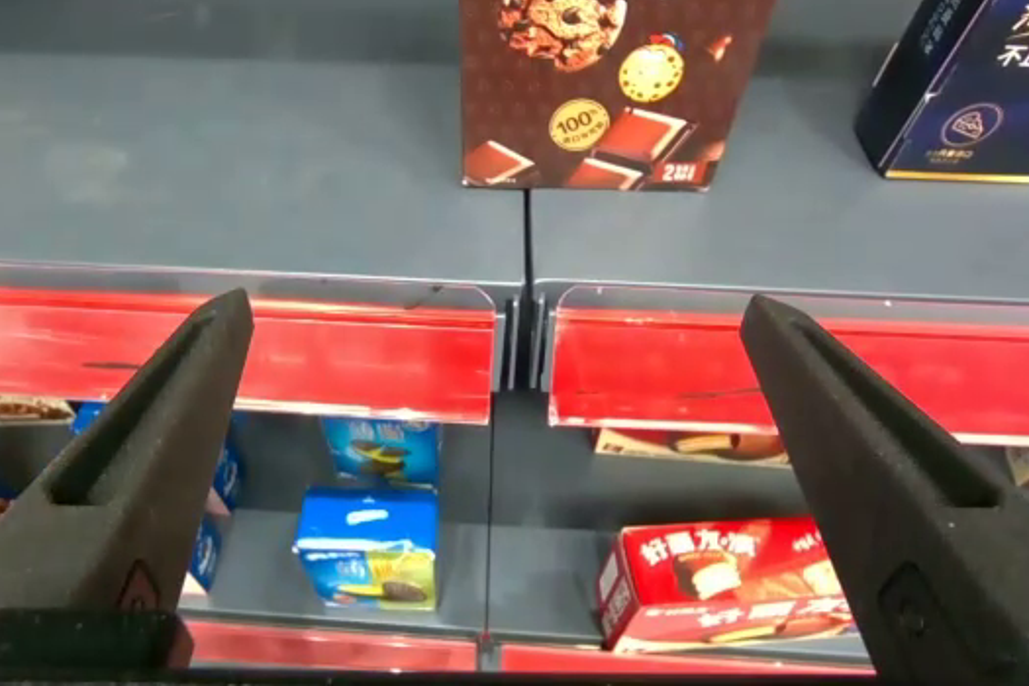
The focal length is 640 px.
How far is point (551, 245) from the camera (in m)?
0.22
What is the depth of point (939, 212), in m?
0.23
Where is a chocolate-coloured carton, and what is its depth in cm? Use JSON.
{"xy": [971, 116], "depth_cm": 22.2}
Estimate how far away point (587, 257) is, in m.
0.22
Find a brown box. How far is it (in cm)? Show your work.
Location: (608, 61)
Opposite edges: (463, 85), (743, 85)
Span in the image = 743 - 463 = 280 px
Actual span ≈ 9.2 cm
Depth = focal length × actual span / span in the image = 640 × 9.2 / 280 = 21.0 cm
